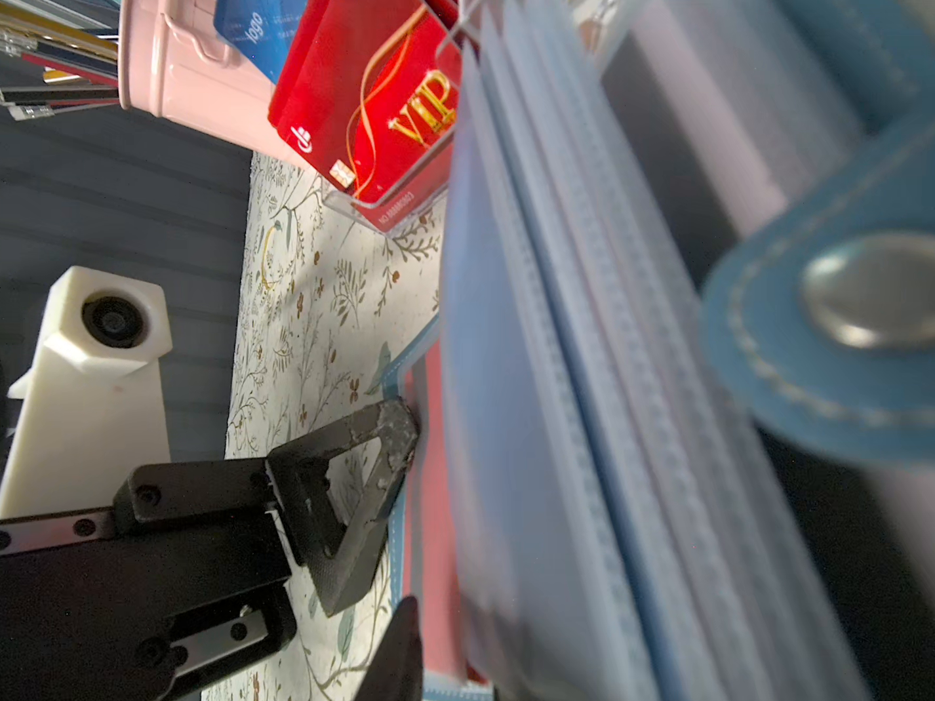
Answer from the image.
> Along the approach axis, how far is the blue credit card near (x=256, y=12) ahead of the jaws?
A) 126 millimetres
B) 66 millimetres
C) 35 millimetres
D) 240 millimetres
A
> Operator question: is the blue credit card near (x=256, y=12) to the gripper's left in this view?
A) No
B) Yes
B
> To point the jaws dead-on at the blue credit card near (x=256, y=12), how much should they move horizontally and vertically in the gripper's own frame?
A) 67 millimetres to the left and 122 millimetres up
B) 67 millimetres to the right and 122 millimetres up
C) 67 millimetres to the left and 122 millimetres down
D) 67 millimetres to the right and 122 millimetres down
A
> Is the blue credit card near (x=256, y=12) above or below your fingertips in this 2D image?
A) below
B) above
B
